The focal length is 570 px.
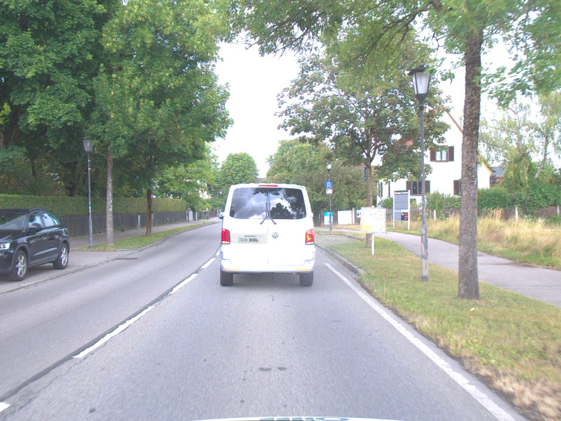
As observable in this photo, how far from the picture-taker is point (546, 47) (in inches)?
251

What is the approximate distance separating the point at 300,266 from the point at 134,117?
11852mm

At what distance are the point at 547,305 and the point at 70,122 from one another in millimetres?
16878

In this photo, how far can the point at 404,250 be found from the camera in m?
19.3

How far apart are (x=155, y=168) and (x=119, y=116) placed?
1118 cm

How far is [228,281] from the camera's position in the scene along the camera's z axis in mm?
10380

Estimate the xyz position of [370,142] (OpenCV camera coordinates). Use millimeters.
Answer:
(3174, -2275, 19975)

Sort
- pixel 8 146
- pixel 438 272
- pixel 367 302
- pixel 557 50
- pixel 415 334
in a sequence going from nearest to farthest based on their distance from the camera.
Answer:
pixel 557 50 < pixel 415 334 < pixel 367 302 < pixel 438 272 < pixel 8 146

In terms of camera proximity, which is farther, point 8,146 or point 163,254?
point 8,146

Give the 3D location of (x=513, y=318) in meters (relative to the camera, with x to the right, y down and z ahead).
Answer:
(3.09, 1.36, 7.54)

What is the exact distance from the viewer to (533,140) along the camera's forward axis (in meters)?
38.7

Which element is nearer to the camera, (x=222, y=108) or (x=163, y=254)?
(x=163, y=254)

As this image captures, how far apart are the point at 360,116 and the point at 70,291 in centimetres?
1039

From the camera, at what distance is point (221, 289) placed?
10816 millimetres

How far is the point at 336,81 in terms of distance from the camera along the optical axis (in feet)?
38.5

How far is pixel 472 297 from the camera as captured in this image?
8.79 m

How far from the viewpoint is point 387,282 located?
11097 millimetres

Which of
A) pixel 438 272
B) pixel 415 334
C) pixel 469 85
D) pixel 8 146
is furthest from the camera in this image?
pixel 8 146

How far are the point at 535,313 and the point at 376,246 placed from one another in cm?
1227

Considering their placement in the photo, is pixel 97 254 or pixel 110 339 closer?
pixel 110 339

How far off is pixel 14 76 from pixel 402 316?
16377mm

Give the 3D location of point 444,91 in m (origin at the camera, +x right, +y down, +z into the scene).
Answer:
(5.50, -3.80, 19.05)

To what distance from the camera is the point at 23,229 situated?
1312 centimetres
